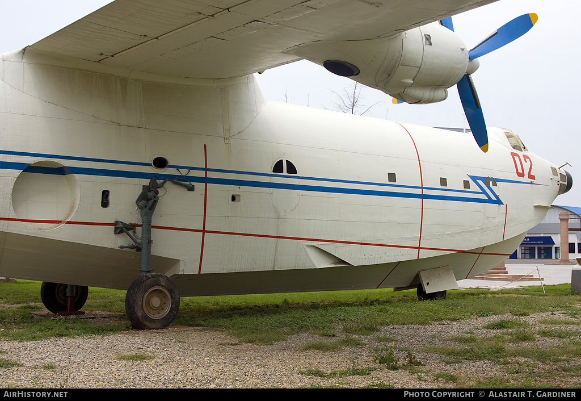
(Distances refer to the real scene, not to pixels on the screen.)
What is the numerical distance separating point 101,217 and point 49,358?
2372mm

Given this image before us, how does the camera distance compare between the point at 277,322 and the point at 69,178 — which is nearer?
the point at 69,178

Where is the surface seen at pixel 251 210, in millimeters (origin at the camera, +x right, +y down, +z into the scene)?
(-649, 164, 8188)

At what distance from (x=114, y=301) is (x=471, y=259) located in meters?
8.35

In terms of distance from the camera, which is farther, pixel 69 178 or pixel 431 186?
pixel 431 186

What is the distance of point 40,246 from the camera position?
6.86m

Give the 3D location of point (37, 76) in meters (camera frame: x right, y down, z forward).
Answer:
(-3.53, -1.72, 6.94)

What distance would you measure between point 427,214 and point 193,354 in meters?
6.04

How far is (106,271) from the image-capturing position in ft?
25.2

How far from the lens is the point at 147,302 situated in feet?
23.1

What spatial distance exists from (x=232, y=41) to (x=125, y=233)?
320cm

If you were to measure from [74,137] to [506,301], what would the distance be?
9.64m

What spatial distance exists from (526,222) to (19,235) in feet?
35.5

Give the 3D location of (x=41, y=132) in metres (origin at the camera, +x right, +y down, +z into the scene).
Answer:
(-3.40, -0.93, 6.79)

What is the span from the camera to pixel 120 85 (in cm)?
748

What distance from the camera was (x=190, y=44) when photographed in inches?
243

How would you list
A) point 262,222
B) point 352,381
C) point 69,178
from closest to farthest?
1. point 352,381
2. point 69,178
3. point 262,222

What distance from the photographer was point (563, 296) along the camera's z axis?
12719mm

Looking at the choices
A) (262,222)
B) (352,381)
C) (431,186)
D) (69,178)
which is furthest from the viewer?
(431,186)

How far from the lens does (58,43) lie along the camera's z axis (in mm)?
6391

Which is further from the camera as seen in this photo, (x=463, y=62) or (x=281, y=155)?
(x=281, y=155)

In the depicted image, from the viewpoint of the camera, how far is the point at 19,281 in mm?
19375

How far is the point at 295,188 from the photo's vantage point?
8.64 meters
